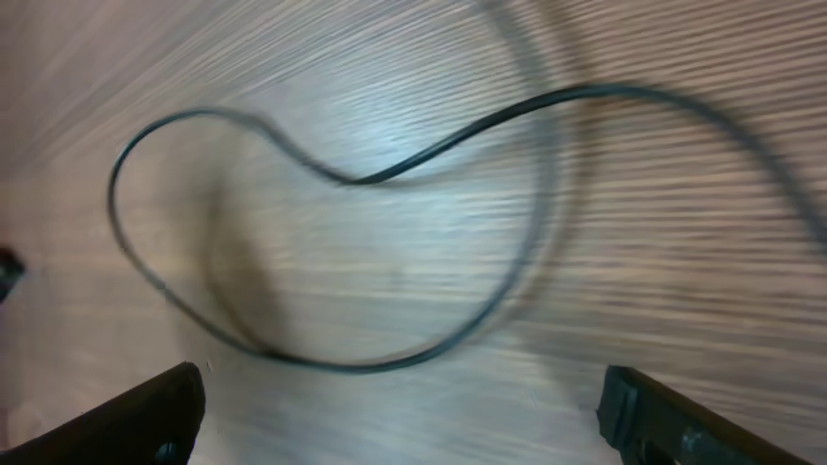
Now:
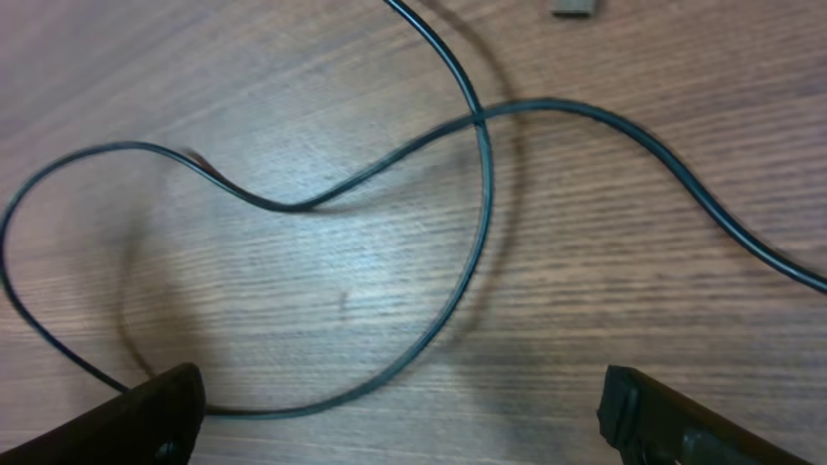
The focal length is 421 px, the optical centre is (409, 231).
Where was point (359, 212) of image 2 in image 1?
[418, 188]
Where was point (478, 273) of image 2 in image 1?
[530, 263]
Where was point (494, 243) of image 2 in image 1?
[551, 234]
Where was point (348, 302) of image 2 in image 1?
[399, 276]
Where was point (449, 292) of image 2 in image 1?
[498, 278]
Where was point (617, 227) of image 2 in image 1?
[690, 229]
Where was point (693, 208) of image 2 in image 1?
[786, 217]
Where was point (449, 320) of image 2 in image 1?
[495, 307]
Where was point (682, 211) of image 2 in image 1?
[772, 219]
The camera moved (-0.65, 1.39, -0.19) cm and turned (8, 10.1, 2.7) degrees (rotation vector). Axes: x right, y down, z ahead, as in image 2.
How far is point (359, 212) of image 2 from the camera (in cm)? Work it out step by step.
In image 1: (418, 188)
Lens distortion: small
Corrected for the turn = (418, 188) rotated by (-8, -10.1, -2.7) degrees = (343, 248)
Disparity in y = 248 - 212 = 36 px
Pixels from centre = 248 - 231 = 17 px
Depth = (focal length * move down - pixels from centre * move ahead) / disparity = (421 * 1.39 - 17 * (-0.19)) / 36 = (585.19 - (-3.23)) / 36 = 588.42 / 36 = 16.3 cm
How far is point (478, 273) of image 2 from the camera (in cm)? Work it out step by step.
In image 1: (530, 263)
Lens distortion: small
Corrected for the turn = (530, 263) rotated by (-8, -10.1, -2.7) degrees = (457, 317)
Disparity in y = 317 - 273 = 44 px
Pixels from centre = 317 - 231 = 86 px
Depth = (focal length * move down - pixels from centre * move ahead) / disparity = (421 * 1.39 - 86 * (-0.19)) / 44 = (585.19 - (-16.34)) / 44 = 601.53 / 44 = 13.7 cm
